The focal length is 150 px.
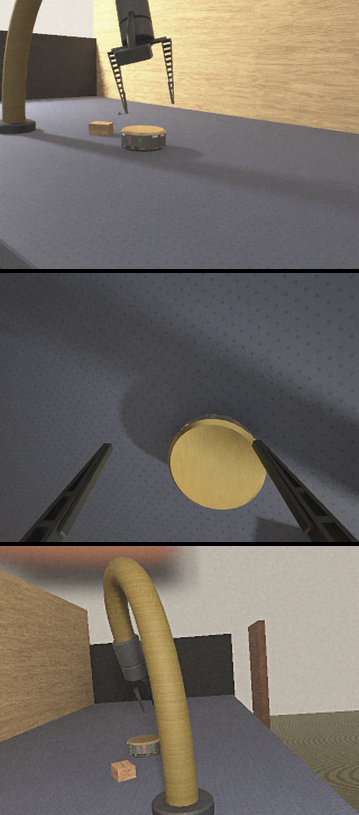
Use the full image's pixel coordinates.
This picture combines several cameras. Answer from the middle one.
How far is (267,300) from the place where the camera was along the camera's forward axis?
0.131m

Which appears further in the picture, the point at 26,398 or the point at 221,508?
the point at 26,398

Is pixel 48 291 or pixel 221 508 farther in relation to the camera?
pixel 48 291

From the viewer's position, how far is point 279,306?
0.129 metres

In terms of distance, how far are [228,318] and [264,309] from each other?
0.031 metres

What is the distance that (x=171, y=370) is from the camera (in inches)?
6.34

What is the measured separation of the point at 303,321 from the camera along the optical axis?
0.126m

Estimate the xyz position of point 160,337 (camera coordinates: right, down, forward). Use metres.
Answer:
(-0.021, -0.076, 0.160)

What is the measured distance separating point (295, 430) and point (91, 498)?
0.905 feet

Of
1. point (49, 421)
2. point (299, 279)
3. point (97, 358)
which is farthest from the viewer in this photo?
point (49, 421)

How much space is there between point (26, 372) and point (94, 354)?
12.3 centimetres

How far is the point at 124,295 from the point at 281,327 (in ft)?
0.539

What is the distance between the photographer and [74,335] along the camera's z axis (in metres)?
0.187

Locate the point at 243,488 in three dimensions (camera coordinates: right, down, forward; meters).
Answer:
(0.053, 0.067, 0.123)

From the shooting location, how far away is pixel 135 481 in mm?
193

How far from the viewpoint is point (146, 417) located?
6.94 inches

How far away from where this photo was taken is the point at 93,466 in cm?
7.0
